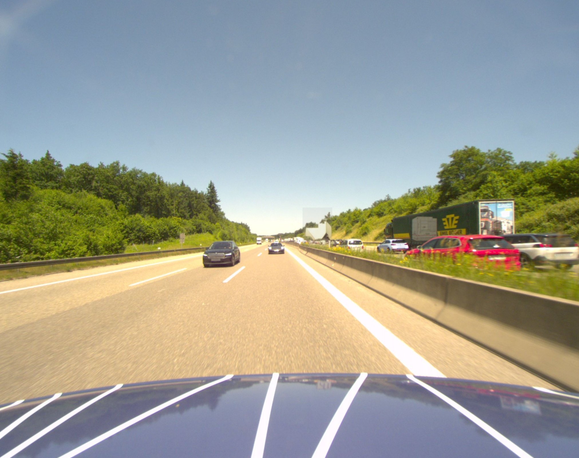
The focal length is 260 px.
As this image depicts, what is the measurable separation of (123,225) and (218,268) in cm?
3622

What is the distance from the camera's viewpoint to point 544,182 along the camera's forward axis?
1271 inches

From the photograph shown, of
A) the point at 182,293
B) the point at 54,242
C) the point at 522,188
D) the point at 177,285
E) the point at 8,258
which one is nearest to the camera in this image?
the point at 182,293

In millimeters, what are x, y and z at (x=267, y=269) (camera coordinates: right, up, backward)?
(-1343, -2345, -14758)

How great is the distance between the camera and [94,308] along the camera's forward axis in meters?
6.53

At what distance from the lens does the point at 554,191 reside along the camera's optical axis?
3162 cm

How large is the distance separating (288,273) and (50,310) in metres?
8.90

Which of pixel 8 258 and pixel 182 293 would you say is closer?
pixel 182 293

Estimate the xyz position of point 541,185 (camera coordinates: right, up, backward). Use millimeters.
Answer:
(29297, 4961, -32482)

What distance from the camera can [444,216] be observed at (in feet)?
76.5

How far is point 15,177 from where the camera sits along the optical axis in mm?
48392

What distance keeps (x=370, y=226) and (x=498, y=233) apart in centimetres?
6231

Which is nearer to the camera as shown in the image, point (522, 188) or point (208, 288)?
point (208, 288)

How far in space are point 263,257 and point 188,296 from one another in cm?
1694

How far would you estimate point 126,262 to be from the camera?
2130 centimetres

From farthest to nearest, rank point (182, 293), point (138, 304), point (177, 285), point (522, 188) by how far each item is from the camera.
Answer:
point (522, 188)
point (177, 285)
point (182, 293)
point (138, 304)

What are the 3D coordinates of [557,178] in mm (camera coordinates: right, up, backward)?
(29474, 5390, -30859)

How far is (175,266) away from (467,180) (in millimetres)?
51028

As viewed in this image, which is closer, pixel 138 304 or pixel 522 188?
pixel 138 304

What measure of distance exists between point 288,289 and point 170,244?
160 ft

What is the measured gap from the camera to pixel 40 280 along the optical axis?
39.8ft

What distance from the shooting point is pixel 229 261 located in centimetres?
1541

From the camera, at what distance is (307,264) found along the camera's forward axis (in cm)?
1707
